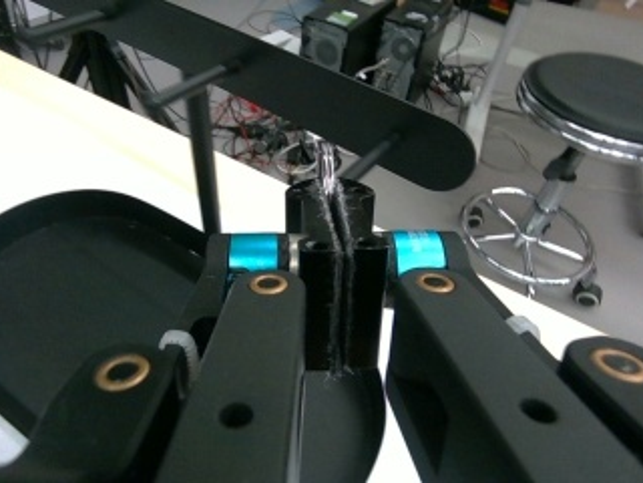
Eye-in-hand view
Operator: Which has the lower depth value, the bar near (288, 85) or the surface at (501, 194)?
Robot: The bar near (288, 85) is closer to the camera.
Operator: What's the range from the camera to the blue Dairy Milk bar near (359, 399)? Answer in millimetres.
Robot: I can't answer that: there isn't a blue Dairy Milk bar in the photo.
